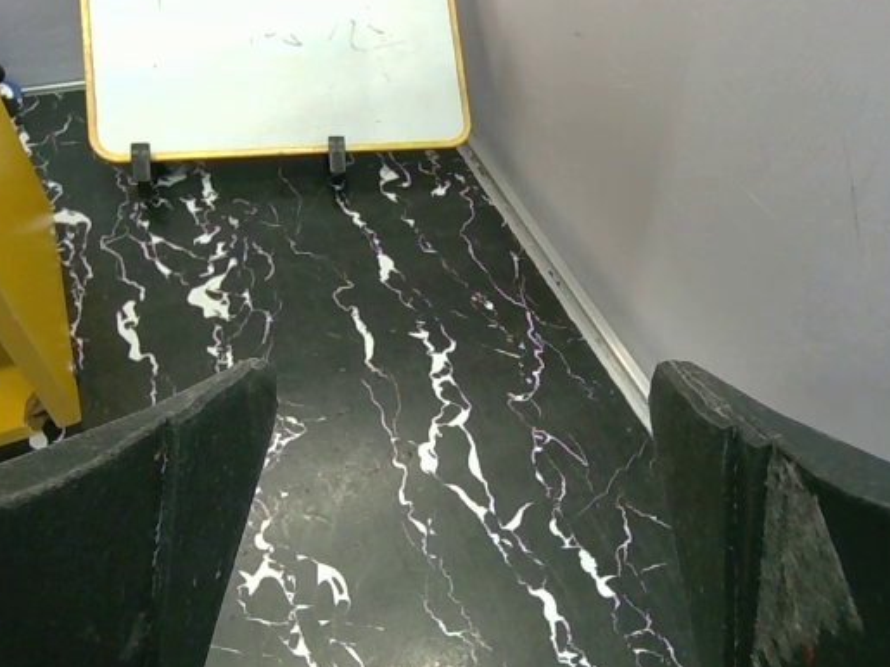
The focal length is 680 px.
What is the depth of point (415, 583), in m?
0.363
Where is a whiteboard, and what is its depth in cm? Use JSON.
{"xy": [246, 37], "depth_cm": 55.0}
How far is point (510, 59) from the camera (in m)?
0.588
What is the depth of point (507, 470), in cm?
41.4
